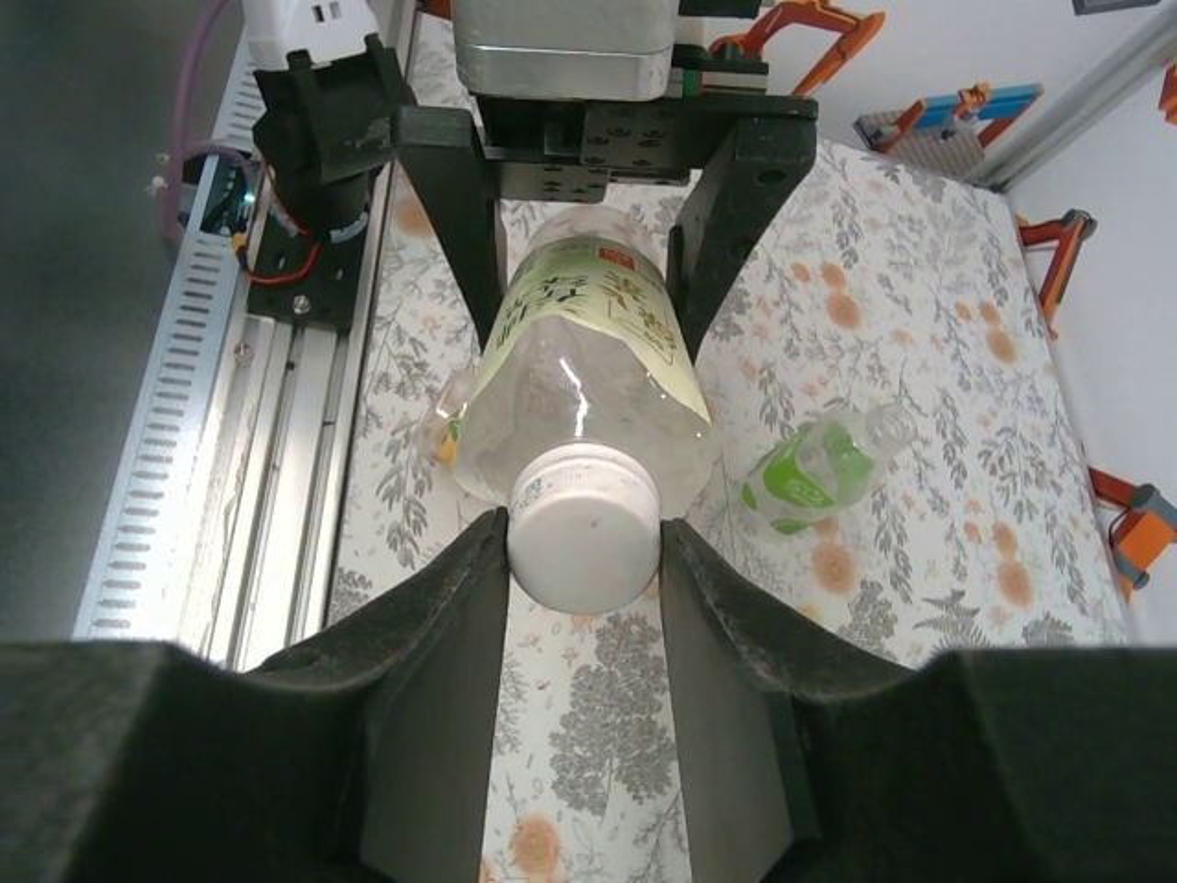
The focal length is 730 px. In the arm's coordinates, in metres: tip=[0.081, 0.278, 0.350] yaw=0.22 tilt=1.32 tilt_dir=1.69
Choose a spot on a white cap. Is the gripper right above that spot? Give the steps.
White cap: pixel (583, 527)
Spot straight below the gripper: (583, 531)
Gap right in the image ≈ -0.002 m
Gap up in the image ≈ -0.002 m
Image right, in the arm's axes = (cos(yaw), sin(yaw)) = (cos(0.22), sin(0.22)) = (0.976, 0.218)
Image up, in the arm's axes = (-sin(yaw), cos(yaw)) = (-0.218, 0.976)
Move = gap right × image right + gap up × image up = -0.002 × (0.976, 0.218) + (-0.002) × (-0.218, 0.976) = (-0.002, -0.002) m
Goal = tip + move = (0.081, 0.278) + (-0.002, -0.002) = (0.079, 0.276) m
Length of the move = √((-0.002)² + (-0.002)²) = 0.003 m
Lined up (within 0.02 m)? 0.003 < 0.02, so yes
